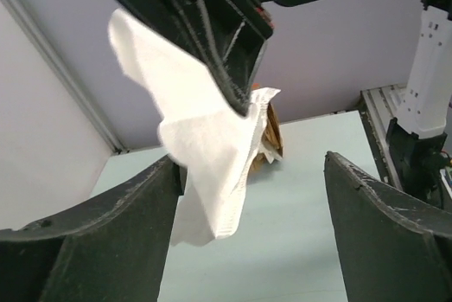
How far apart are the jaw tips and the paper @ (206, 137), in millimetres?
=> Around 23 mm, I'd say.
